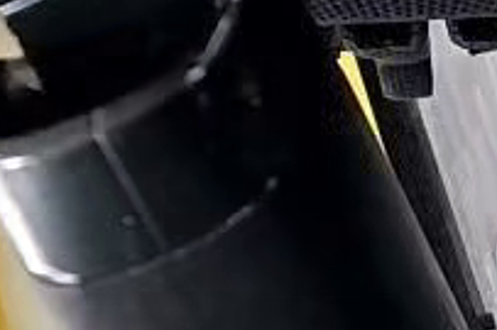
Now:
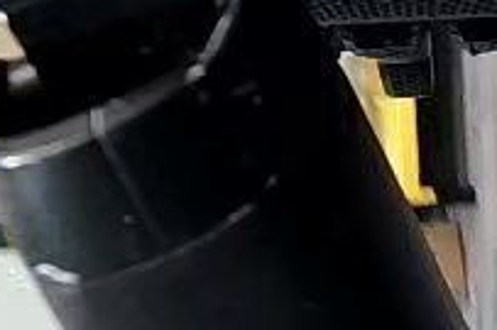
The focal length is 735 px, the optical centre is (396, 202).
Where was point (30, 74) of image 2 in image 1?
on the gripper
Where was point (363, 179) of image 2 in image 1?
on the gripper
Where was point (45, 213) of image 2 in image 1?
on the gripper
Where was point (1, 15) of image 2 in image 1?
on the gripper
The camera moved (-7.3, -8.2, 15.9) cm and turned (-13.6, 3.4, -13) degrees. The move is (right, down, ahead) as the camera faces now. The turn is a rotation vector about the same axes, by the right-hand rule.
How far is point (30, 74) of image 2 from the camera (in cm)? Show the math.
Same point in image 1: it moves with the camera, so can't triangulate
Estimated depth ≈ 6.0 cm
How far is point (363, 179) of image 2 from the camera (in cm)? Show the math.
Same point in image 1: it moves with the camera, so can't triangulate
Estimated depth ≈ 6.3 cm
